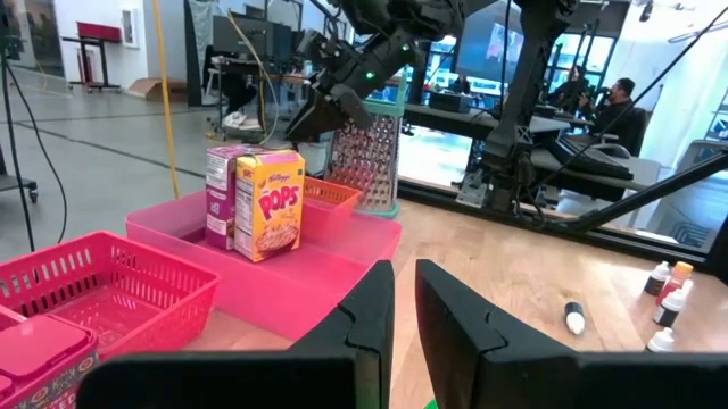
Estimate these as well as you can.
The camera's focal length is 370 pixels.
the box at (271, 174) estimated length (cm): 12.8
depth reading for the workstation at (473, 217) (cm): 70.6
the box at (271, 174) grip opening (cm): 7.9
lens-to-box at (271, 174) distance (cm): 42.0
